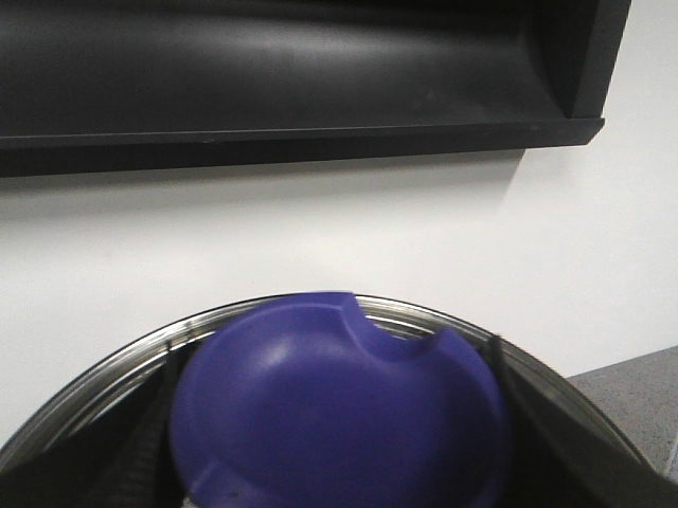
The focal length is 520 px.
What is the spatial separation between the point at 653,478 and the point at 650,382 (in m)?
0.676

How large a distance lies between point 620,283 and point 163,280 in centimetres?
51.2

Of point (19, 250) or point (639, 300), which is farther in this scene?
point (639, 300)

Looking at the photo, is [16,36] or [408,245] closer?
[16,36]

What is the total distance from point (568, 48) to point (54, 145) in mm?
362

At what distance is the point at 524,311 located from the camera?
567mm

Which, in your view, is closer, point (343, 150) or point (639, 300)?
point (343, 150)

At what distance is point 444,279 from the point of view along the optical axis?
507 mm

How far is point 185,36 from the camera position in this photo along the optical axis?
0.316 metres

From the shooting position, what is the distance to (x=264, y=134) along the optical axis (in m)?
0.319

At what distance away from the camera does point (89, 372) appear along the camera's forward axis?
0.429ft

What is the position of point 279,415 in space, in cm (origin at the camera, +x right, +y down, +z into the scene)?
(-1.0, 3.2, 8.9)

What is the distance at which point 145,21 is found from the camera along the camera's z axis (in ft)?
1.005

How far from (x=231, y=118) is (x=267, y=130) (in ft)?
0.076

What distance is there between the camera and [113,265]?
0.375 metres

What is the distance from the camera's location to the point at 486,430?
8.5cm

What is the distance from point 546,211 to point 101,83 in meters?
0.420

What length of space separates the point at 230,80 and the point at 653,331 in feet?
2.061

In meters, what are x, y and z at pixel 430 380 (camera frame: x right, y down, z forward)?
(0.016, 0.027, 0.092)

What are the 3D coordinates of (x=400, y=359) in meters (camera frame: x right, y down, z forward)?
(0.011, 0.024, 0.095)

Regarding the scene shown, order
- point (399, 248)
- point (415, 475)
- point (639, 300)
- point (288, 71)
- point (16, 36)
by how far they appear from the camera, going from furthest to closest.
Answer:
point (639, 300) > point (399, 248) > point (288, 71) > point (16, 36) > point (415, 475)

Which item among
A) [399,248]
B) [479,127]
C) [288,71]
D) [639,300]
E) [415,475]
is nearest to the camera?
[415,475]

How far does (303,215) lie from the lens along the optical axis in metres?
0.424
